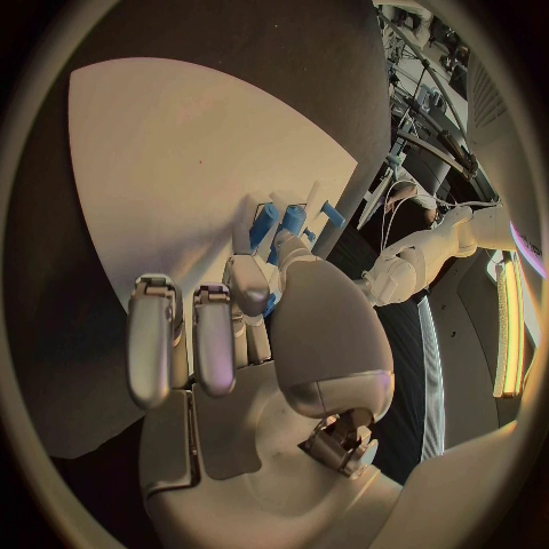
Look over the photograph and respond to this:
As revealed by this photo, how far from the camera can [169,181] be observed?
69mm

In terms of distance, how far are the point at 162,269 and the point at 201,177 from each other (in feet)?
0.201

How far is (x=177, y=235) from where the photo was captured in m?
0.094

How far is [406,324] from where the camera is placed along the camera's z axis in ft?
5.228

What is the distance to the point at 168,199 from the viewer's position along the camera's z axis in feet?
0.246

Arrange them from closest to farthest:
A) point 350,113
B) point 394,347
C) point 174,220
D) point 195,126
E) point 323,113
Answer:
point 195,126 < point 174,220 < point 323,113 < point 350,113 < point 394,347

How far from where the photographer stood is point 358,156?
0.252 meters

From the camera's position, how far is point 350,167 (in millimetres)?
252

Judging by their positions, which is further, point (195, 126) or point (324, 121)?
point (324, 121)

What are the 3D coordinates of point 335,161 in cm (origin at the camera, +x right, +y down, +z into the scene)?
(9.8, -13.5, 19.5)

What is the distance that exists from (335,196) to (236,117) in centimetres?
26.4

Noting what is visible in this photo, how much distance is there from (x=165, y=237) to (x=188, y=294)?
0.064 meters

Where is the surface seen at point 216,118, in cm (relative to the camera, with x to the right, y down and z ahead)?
(-3.0, -7.0, 6.6)

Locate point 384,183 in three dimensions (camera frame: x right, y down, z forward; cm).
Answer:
(114.0, -72.2, 117.9)

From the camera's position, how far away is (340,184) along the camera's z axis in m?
0.264

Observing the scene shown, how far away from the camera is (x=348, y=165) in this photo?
239mm

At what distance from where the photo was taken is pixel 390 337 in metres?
1.322

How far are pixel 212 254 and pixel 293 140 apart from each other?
0.364ft

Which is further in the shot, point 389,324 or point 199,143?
point 389,324

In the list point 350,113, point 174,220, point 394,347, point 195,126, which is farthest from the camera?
point 394,347

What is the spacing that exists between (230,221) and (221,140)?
0.187 ft

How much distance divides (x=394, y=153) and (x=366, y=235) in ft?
5.067
